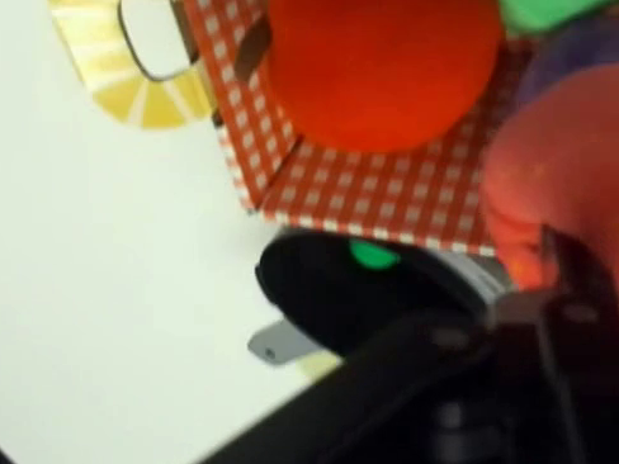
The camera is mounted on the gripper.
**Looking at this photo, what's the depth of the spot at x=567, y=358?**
11.2 centimeters

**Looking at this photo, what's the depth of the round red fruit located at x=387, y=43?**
28.5 centimeters

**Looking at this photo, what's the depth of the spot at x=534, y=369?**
12.0 centimeters

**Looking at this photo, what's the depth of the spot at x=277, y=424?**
10.7 centimeters

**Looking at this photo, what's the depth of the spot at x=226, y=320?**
65.6 centimeters

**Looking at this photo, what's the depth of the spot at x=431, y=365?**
11.4 centimeters

